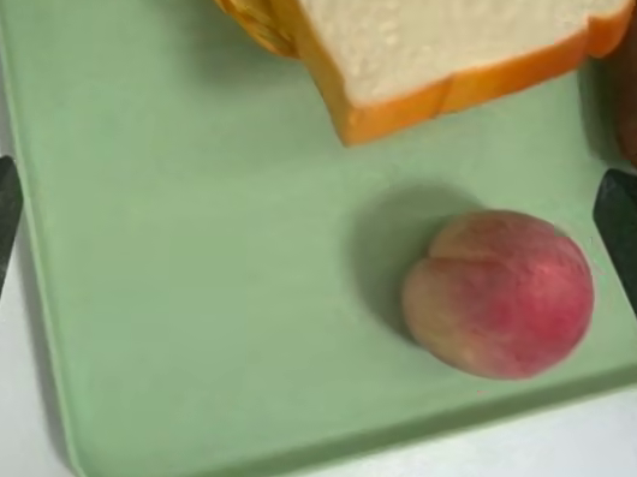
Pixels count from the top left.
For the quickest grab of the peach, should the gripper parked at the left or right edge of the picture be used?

right

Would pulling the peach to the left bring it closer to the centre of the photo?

yes

